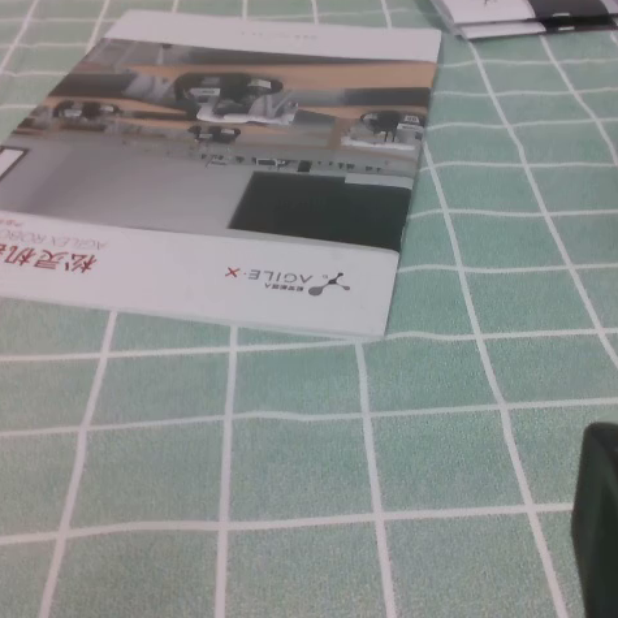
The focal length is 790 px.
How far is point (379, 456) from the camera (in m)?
0.266
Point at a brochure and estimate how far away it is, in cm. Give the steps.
Pixel: (215, 169)
Edge pixels: (6, 140), (412, 185)
Apparent span = sqrt((412 - 6)**2 + (185 - 140)**2) = 408 px
Physical span ~ 21.4 cm
Depth = focal length * physical span / apparent span = 790 * 21.4 / 408 = 41.4 cm
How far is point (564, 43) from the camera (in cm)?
51.5
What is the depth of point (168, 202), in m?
0.375
